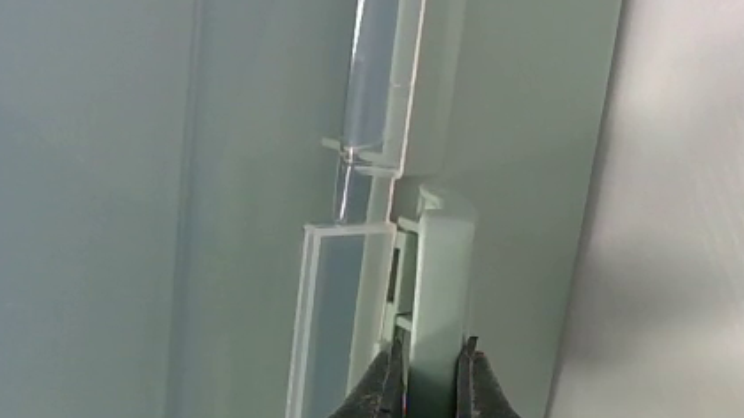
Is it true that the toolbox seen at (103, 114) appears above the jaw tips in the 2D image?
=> yes
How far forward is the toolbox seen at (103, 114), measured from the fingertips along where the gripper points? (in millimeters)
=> 45 mm
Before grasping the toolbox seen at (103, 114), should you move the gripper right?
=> no
